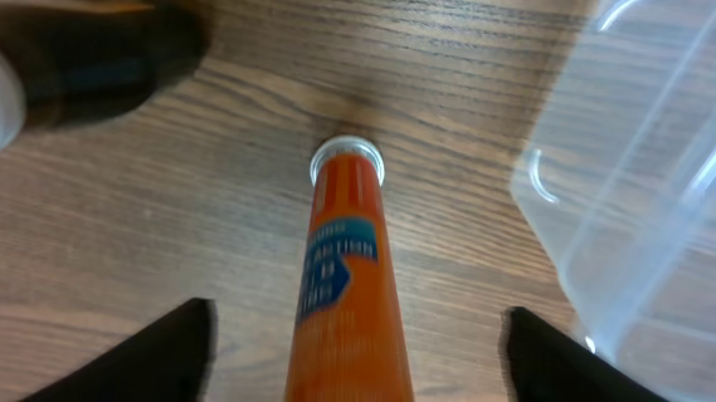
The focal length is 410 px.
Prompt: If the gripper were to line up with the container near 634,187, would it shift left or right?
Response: right

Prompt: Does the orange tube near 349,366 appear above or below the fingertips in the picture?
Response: below

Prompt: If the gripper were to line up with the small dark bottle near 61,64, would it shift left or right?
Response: left

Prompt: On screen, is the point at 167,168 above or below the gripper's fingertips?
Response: above

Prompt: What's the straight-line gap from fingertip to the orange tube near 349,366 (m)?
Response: 0.015 metres

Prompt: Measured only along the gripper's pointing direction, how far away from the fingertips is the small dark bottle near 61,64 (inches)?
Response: 1.0 inches

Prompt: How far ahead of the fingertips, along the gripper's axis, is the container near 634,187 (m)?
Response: 0.105 metres

